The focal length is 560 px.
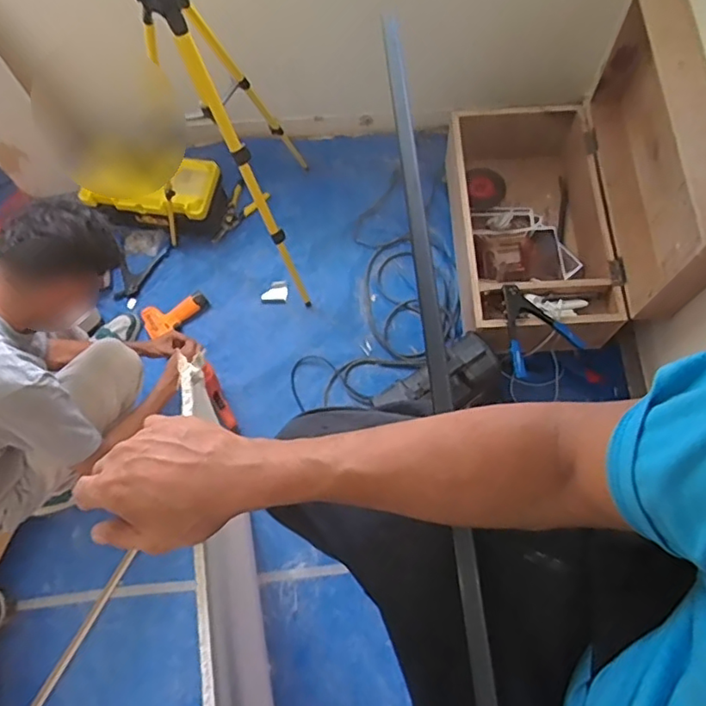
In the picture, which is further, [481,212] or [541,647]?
[481,212]

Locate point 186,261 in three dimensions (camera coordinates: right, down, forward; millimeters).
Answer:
(-528, -294, 1852)

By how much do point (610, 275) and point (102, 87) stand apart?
1.506 m

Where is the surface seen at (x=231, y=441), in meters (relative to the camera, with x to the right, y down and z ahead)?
(-0.094, 0.069, 0.452)

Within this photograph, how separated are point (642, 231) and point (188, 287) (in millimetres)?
1287

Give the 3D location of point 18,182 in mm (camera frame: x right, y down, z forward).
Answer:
(-1035, -530, 1839)

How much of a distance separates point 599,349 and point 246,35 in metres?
1.356

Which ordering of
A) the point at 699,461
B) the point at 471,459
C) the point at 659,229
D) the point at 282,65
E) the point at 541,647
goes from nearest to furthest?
the point at 699,461
the point at 471,459
the point at 541,647
the point at 659,229
the point at 282,65

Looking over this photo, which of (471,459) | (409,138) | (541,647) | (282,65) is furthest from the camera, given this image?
(282,65)

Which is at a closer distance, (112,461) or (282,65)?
(112,461)

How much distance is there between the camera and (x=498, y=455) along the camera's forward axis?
1.286 ft

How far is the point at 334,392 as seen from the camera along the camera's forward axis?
1653 mm

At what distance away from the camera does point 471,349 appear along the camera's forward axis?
4.439 ft

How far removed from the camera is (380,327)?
1.689m

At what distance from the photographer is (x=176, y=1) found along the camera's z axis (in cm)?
106.1

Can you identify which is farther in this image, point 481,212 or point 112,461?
point 481,212

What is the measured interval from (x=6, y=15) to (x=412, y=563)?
1.694 metres

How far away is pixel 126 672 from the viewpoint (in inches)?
58.59

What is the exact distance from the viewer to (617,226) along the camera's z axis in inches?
53.84

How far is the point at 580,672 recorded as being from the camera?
420 millimetres

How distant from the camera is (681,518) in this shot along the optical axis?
11.48 inches

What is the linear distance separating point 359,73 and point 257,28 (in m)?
0.316

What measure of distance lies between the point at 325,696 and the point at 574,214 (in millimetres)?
1450
